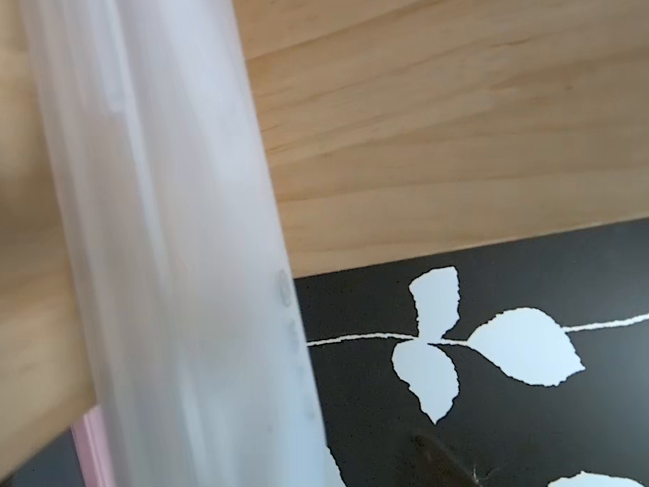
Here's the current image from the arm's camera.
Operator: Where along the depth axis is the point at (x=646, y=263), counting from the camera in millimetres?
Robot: 573 mm.
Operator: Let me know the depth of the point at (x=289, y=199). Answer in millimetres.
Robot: 164 mm.
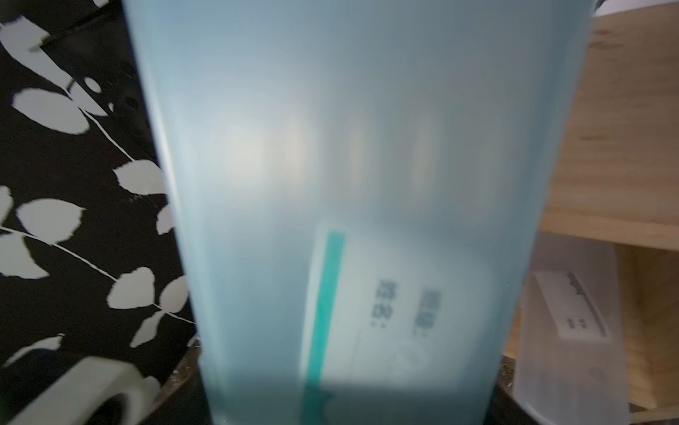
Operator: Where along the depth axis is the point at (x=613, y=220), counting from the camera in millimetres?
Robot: 100 mm.
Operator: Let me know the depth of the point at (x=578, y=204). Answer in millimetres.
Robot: 107 mm.
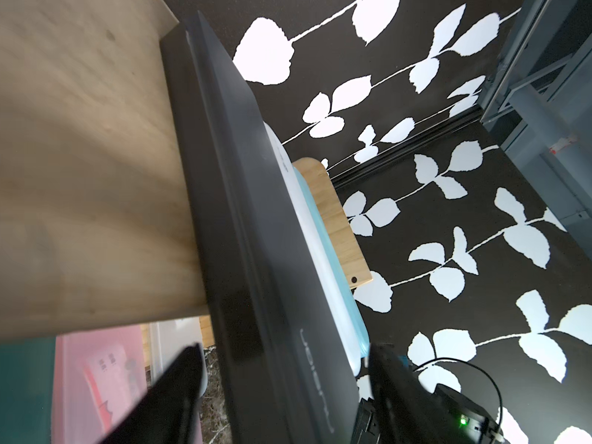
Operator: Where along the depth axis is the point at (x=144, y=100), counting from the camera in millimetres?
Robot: 99 mm.
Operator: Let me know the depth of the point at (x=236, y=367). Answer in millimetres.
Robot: 76 mm.
